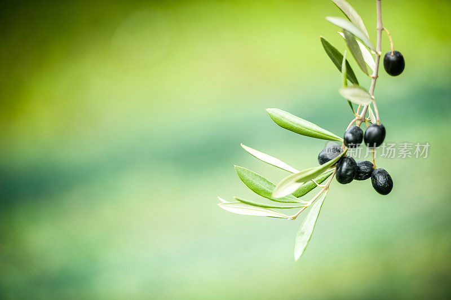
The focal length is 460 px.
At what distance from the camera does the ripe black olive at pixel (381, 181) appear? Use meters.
0.303 meters

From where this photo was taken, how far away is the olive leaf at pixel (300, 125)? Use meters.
0.315 meters

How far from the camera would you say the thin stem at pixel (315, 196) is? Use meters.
0.310 meters

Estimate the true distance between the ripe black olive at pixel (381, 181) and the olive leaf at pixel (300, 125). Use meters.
0.065 meters

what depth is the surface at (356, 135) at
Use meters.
0.283 meters

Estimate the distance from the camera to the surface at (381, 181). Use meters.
0.303 meters

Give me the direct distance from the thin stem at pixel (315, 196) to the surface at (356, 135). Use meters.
0.052 meters

